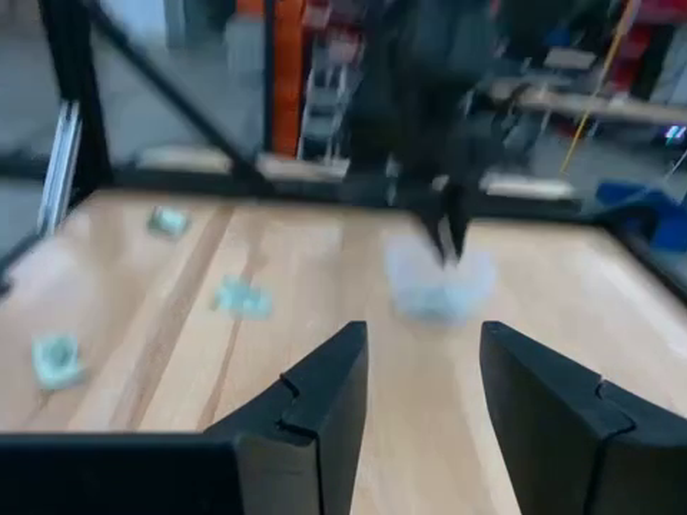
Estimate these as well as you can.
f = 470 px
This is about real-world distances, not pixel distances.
Operator: Kindly provide the distance between the spot at pixel column 212, row 344 and the spot at pixel column 657, row 368.
Robot: 40.4 centimeters
Operator: i need the depth for the spot at pixel column 657, row 368
Robot: 40.7 centimeters
Operator: Which lies at the greater depth: the spot at pixel column 202, row 200 or the spot at pixel column 302, row 271?
Robot: the spot at pixel column 202, row 200
Operator: The spot at pixel column 588, row 37 to the spot at pixel column 202, row 200, how far?
Robot: 380.0 centimeters
